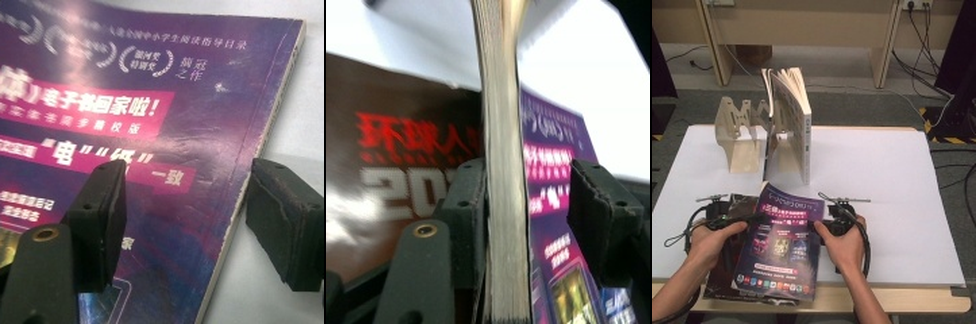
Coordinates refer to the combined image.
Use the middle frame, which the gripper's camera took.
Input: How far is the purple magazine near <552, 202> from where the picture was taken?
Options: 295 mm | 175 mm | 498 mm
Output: 175 mm
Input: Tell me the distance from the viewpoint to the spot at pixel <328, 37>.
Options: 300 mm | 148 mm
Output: 148 mm
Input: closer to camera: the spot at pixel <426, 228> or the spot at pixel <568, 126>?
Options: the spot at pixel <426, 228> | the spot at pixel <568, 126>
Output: the spot at pixel <426, 228>
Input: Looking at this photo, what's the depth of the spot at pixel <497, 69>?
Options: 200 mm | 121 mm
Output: 121 mm
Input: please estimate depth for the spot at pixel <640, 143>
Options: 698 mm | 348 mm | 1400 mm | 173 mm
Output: 348 mm
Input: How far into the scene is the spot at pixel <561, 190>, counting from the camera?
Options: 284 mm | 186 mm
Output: 186 mm
